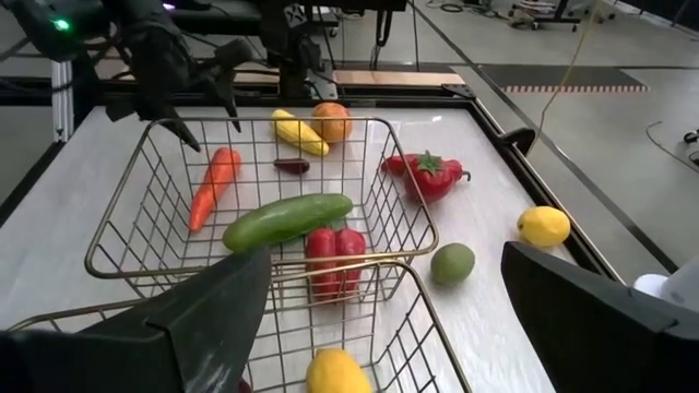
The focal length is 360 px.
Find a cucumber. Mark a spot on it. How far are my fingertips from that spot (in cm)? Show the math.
Where the fingertips would meet: at (388, 259), depth ≈ 10.9 cm
Cucumber: at (292, 216), depth ≈ 41.9 cm
Forward = object depth - fingertip depth = 41.9 - 10.9 = 31.0 cm
Right of the fingertips ≈ -8.4 cm
Down from the fingertips ≈ 0.3 cm
Straight-line distance = sqrt(forward^2 + right^2 + down^2) = sqrt(31.0^2 + (-8.4)^2 + 0.3^2) = 32.1 cm
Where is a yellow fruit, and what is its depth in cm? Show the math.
Location: (335, 376)
Opposite edges: (307, 370), (362, 370)
Size in the image = 362 - 307 = 55 px
True size ≈ 4.5 cm
Depth = focal length * true size / size in the image = 360 * 4.5 / 55 = 29.5 cm
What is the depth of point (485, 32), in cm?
404.7
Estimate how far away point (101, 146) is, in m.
0.549
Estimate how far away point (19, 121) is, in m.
0.571
